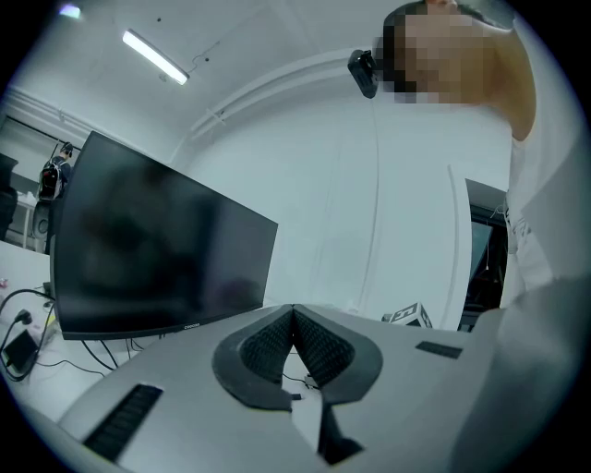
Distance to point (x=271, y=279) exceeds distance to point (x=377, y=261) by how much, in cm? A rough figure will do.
Approx. 28 cm.
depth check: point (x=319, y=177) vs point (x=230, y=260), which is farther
Point (x=319, y=177).
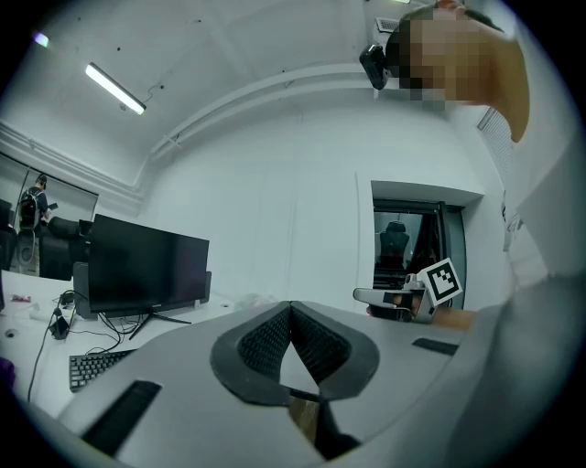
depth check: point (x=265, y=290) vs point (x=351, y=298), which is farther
Point (x=265, y=290).
